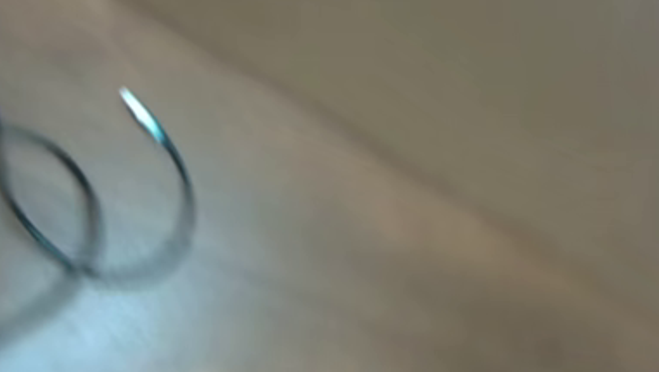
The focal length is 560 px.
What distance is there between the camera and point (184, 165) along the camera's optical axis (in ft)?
1.476

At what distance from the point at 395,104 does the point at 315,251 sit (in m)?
0.147

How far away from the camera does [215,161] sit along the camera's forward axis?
467 mm

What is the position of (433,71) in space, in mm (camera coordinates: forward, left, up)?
(448, -78, 87)

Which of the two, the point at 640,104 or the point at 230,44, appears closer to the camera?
the point at 640,104

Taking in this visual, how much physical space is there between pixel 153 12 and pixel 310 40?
0.430ft

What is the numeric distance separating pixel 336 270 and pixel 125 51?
10.36 inches

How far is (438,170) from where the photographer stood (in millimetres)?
586

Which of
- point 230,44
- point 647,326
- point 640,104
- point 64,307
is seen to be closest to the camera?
point 64,307

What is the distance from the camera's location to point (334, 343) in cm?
50.4

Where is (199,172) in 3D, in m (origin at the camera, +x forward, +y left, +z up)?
(0.457, 0.108, 0.011)

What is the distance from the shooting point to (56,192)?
1.270 feet

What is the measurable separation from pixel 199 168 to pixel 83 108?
0.333 ft

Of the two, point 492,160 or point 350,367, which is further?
point 492,160

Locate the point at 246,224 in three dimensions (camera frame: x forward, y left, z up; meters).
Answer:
(0.474, 0.072, -0.033)

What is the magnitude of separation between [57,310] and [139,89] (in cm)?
18.2

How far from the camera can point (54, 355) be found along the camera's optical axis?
0.366 metres

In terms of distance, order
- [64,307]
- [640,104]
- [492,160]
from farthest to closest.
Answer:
[492,160]
[640,104]
[64,307]

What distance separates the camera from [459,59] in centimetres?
43.0

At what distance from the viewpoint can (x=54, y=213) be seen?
15.10 inches

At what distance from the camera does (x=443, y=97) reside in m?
0.475

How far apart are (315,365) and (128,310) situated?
0.175 m

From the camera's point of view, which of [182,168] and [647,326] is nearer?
[182,168]
